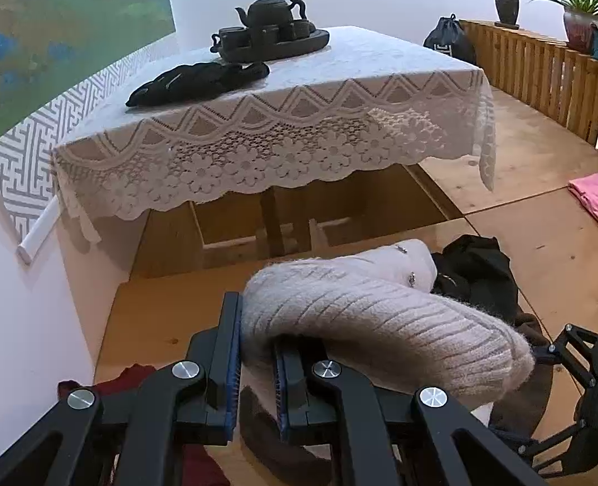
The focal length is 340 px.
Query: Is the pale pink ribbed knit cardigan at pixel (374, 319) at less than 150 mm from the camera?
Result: yes
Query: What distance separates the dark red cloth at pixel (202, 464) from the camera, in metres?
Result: 0.335 m
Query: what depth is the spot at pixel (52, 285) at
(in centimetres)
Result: 38.8 cm
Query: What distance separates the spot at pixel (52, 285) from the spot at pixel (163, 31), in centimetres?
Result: 118.4 cm
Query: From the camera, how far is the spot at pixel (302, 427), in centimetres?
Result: 7.5 cm
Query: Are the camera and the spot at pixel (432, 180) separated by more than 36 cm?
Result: yes
